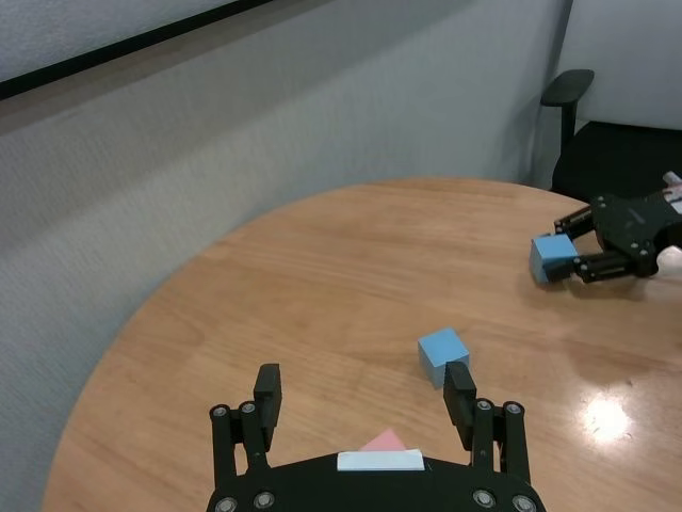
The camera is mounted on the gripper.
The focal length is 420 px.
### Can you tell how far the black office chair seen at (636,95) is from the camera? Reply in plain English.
The black office chair seen at (636,95) has a depth from the camera of 43.8 inches.

